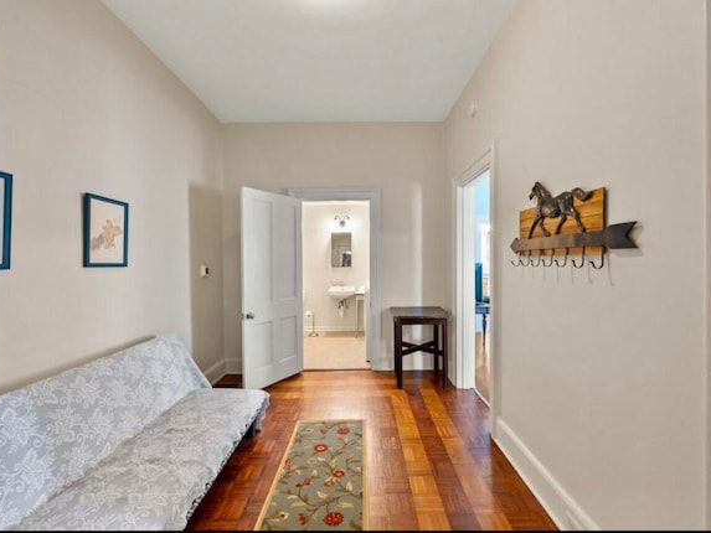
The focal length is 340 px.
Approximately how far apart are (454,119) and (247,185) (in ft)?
7.70

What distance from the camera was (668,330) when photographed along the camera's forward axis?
103 cm

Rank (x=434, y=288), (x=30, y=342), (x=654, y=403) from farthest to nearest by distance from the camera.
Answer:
(x=434, y=288) > (x=30, y=342) > (x=654, y=403)

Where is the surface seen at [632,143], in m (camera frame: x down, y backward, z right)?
(-0.43, -1.17, 0.96)

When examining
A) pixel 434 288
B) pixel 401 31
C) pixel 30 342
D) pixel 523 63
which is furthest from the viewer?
pixel 434 288

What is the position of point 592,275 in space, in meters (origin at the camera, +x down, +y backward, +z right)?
(0.04, -1.38, 0.97)

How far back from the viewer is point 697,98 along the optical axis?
934 millimetres

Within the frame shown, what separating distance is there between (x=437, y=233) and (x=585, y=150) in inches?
97.4

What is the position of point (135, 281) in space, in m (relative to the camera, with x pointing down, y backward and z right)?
(0.11, -2.40, -1.51)

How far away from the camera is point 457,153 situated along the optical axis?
335 centimetres

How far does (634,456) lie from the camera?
1.15 m

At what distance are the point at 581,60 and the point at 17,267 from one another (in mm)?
2617

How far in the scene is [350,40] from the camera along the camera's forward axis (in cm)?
242

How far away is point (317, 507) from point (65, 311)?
63.1 inches

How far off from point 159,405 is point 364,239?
4.49 metres

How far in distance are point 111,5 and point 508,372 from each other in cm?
338

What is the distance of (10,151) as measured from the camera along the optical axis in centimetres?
152

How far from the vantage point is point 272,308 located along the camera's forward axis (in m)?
3.54

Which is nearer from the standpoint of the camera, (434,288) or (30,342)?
(30,342)

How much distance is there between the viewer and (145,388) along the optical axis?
203 centimetres

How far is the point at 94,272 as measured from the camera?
2014mm

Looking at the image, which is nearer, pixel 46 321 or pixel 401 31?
pixel 46 321
